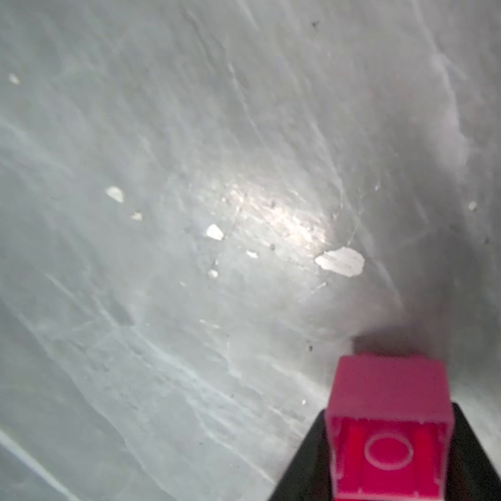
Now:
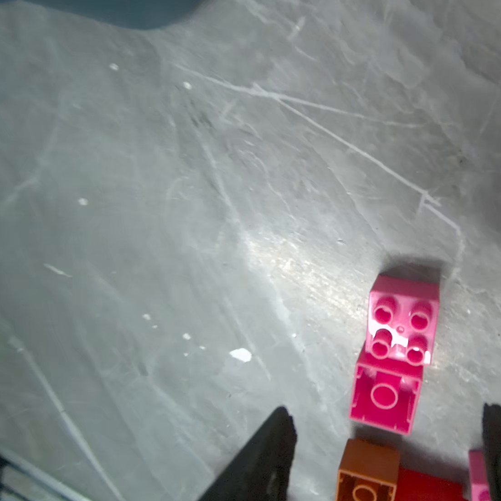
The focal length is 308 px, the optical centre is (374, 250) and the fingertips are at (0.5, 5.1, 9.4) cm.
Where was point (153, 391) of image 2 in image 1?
[146, 355]
